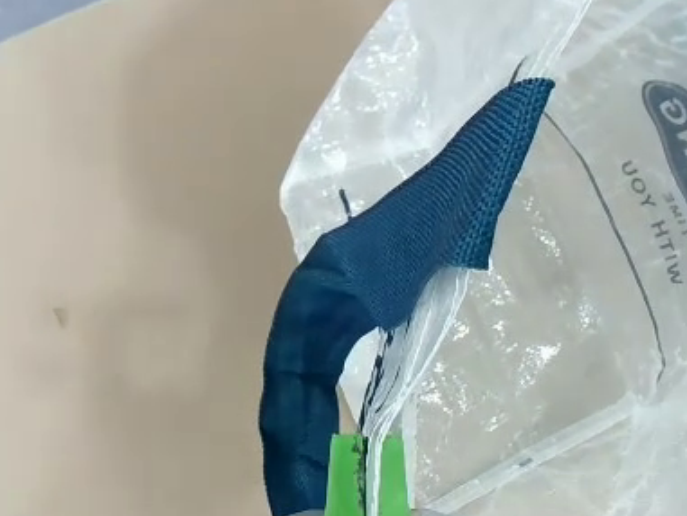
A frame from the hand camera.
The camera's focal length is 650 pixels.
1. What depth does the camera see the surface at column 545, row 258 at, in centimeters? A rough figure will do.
~41 centimeters
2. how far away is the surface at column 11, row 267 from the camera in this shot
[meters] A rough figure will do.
~0.38 meters
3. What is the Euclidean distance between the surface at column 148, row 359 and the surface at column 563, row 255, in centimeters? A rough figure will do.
~27 centimeters
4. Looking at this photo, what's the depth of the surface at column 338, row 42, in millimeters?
~423 millimeters
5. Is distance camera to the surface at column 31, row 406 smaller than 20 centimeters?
no
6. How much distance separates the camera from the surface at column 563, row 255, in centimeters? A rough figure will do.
~41 centimeters
